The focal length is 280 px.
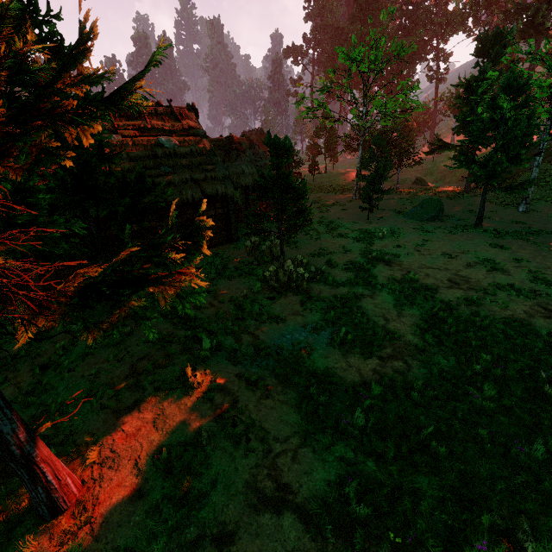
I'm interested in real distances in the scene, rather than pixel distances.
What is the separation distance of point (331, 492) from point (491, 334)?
7357 mm

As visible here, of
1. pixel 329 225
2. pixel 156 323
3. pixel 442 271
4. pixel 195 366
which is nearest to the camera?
pixel 195 366

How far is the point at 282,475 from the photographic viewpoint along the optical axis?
4.45 meters

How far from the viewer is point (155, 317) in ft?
11.5

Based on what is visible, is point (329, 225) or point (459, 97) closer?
point (329, 225)

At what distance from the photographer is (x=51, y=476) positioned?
403 cm

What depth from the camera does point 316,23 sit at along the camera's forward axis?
59.2m

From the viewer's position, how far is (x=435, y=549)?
3.49m

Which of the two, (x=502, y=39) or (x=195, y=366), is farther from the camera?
(x=502, y=39)

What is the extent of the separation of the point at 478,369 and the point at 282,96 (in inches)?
3516

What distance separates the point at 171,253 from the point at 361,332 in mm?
6977

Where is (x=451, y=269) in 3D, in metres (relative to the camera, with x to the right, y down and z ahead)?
(8.30, -0.31, 13.05)

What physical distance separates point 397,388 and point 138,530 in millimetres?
5715

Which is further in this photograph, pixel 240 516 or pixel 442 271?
pixel 442 271

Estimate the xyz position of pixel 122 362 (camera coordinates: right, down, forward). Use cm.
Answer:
(-401, 227, 722)

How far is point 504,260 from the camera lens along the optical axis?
13703mm

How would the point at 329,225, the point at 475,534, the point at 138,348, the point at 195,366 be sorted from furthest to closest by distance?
the point at 329,225
the point at 138,348
the point at 195,366
the point at 475,534

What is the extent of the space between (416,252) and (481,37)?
23.9 meters

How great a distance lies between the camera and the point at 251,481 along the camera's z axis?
14.4ft

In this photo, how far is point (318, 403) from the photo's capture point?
249 inches

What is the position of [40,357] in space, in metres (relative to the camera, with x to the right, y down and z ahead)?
(-7.02, 2.43, 8.22)

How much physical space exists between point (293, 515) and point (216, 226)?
14897 millimetres

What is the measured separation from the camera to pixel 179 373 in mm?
6273
